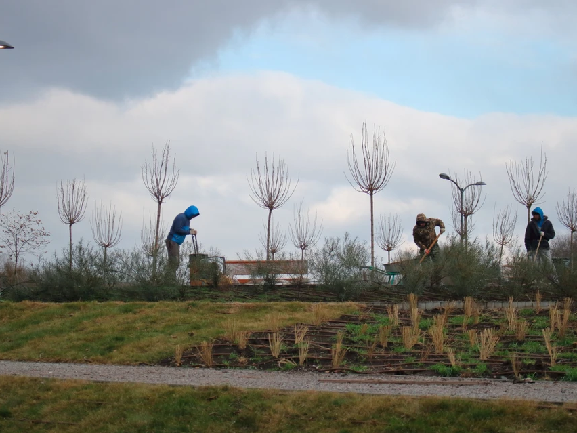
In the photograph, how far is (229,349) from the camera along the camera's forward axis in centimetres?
1045

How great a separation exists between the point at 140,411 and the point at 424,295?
30.5ft

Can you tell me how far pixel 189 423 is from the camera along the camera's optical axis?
735cm

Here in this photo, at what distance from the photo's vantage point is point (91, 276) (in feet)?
52.9

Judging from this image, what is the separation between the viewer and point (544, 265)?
53.8 feet

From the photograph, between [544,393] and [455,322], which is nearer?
[544,393]

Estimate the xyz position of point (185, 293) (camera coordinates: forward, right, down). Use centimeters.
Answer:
(1599, -213, 160)

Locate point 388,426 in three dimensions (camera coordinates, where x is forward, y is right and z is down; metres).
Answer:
(6.70, 0.87, 1.82)

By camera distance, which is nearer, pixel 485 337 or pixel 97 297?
pixel 485 337

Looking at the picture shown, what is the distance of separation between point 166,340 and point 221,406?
3.81 metres

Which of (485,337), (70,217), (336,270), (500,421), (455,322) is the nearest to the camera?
(500,421)

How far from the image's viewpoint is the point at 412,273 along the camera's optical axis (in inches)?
626

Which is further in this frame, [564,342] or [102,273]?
[102,273]

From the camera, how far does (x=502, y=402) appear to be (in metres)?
6.77

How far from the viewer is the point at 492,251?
684 inches

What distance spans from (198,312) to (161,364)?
3.08m

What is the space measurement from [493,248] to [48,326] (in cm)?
997

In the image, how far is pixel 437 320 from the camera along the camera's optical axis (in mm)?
11258

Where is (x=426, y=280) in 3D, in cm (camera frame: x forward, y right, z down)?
(1674, 300, 138)

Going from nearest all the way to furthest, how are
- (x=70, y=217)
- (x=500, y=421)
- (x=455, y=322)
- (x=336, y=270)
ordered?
(x=500, y=421) → (x=455, y=322) → (x=336, y=270) → (x=70, y=217)

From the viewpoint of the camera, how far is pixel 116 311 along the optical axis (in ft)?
44.0

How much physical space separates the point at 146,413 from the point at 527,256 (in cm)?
1148

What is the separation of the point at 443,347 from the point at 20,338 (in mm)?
6677
